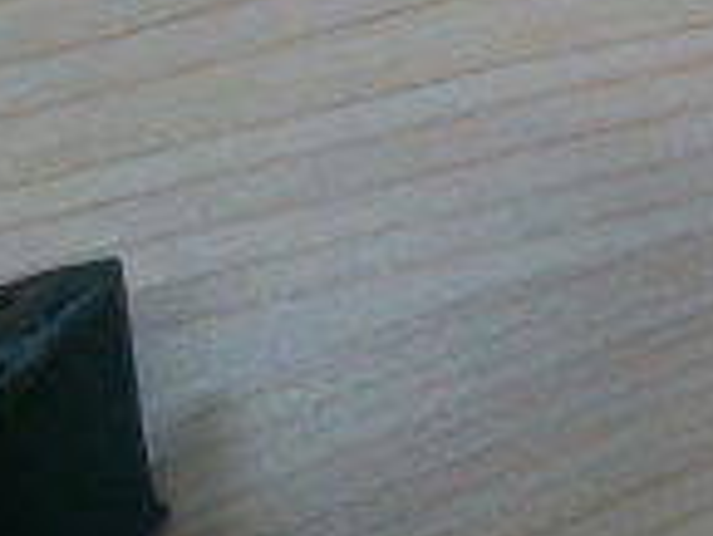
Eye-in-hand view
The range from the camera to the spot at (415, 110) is 4.5 inches.
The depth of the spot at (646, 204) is 4.2 inches.
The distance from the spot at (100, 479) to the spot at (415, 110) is 2.0 inches.
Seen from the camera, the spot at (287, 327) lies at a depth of 4.2 inches.
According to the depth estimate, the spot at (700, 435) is 3.8 inches from the camera.
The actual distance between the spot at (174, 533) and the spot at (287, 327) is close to 0.8 inches.
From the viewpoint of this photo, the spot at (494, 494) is 3.8 inches away.
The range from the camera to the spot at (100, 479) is 3.3 inches.
